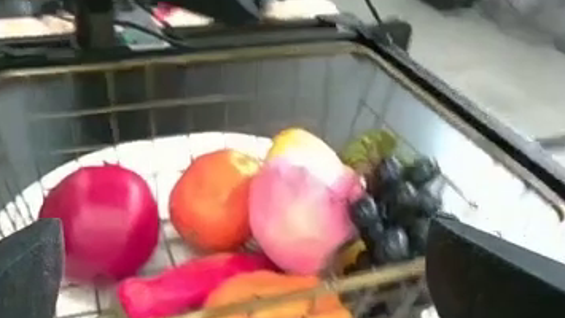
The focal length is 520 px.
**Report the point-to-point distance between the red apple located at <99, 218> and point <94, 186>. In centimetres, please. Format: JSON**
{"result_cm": 2.3}

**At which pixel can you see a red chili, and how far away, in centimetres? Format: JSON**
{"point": [175, 283], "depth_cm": 31.9}

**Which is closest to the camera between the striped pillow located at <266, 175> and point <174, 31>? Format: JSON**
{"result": null}

